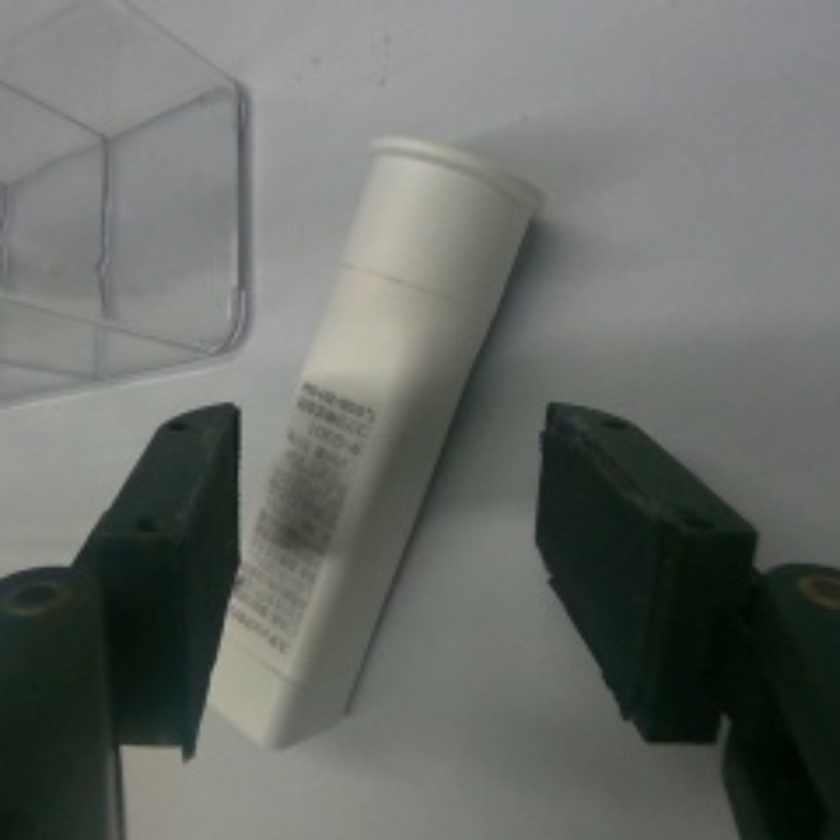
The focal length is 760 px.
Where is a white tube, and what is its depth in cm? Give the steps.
Pixel: (372, 435)
Edge pixels: (244, 733), (464, 158)
Size in the image = √((464 - 244)² + (733 - 158)²) = 616 px
True size ≈ 9.2 cm
Depth = focal length · true size / size in the image = 760 · 9.2 / 616 = 11.4 cm
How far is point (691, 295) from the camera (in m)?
0.107
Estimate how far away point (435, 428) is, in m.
0.116
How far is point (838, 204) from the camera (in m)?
0.098
